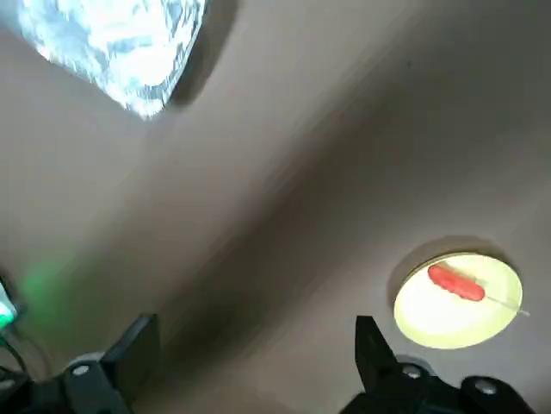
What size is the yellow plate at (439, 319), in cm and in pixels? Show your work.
True size: about 18.6 cm
Edges: (395, 301), (521, 301)
Size in the image = 521 - 395 = 126 px
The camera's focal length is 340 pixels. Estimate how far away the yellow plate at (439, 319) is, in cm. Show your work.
Distance = focal length * true size / size in the image = 340 * 18.6 / 126 = 50.2 cm
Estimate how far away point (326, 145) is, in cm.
42.3
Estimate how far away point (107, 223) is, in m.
0.49
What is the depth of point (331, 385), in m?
0.63
